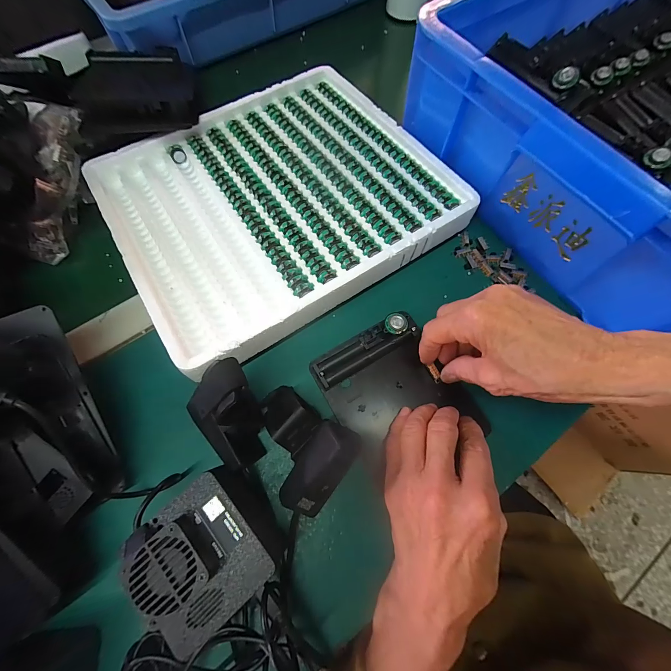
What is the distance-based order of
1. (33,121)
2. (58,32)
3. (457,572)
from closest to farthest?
(457,572), (33,121), (58,32)

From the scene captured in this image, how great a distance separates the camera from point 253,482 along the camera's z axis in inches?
9.20

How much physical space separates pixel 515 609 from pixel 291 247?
0.377 metres

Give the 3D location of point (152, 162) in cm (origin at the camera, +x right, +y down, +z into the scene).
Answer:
(-20.9, -19.8, 33.6)

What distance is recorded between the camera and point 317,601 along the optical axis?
0.210 metres

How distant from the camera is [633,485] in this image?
925mm

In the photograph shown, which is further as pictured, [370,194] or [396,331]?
[370,194]

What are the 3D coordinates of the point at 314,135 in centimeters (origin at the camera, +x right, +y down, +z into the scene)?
(-2.5, -23.3, 34.1)

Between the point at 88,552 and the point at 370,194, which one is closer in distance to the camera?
the point at 88,552

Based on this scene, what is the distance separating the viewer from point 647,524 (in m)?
0.889

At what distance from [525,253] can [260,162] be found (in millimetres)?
301

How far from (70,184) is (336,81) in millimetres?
336

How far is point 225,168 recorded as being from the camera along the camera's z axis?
323mm

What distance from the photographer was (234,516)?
0.185 m

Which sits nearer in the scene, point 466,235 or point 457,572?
point 457,572

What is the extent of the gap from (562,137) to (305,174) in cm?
22.5

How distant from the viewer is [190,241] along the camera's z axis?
0.949ft

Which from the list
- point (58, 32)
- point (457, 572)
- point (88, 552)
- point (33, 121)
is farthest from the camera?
point (58, 32)

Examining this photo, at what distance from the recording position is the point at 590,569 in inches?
12.05

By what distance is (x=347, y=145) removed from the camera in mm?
334

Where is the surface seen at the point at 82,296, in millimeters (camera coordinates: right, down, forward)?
(-290, -45, 336)

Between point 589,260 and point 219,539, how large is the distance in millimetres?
357
